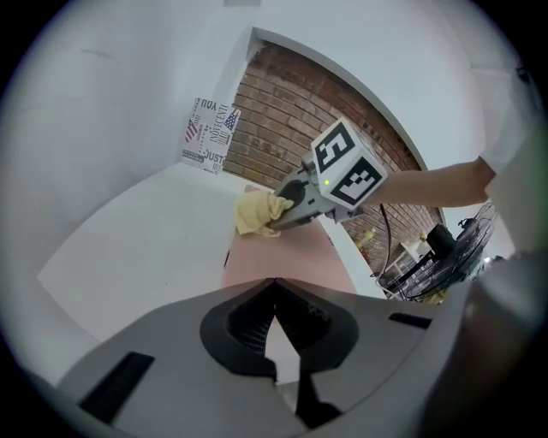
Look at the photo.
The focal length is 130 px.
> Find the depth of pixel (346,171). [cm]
11.4
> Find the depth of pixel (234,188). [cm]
44.8
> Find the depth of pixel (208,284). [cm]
17.4
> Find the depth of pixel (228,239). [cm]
26.1
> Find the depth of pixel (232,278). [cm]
14.1
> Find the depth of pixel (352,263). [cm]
37.8
